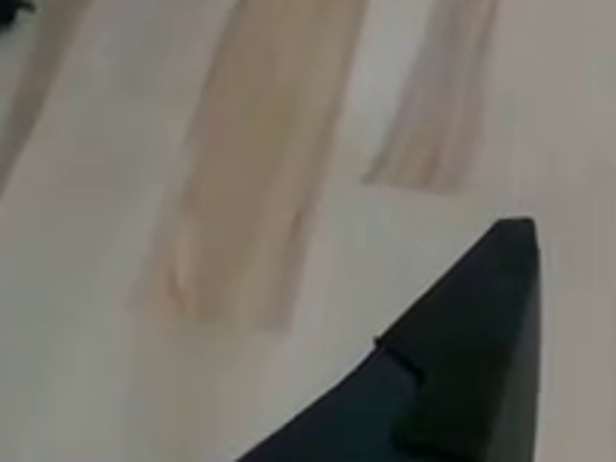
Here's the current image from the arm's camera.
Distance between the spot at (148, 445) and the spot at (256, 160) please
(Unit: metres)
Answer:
approximately 0.085 m
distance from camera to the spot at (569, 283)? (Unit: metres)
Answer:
approximately 0.266 m
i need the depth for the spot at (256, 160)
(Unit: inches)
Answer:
approximately 11.6 in
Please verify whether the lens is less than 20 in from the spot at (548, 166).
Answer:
yes
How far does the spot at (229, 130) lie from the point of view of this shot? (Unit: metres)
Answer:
approximately 0.300 m
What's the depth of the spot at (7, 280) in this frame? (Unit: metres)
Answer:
approximately 0.280 m
